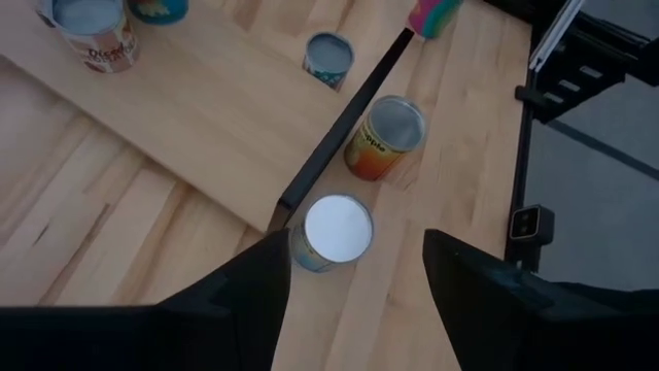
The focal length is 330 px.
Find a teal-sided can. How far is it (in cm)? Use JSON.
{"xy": [331, 55], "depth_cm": 43.2}
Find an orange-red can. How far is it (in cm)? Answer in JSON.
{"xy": [389, 134], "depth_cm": 36.1}
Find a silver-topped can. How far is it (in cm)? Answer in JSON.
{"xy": [331, 238], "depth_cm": 30.9}
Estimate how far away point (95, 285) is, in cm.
32.9
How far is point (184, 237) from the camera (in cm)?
36.3
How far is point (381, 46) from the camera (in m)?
0.526
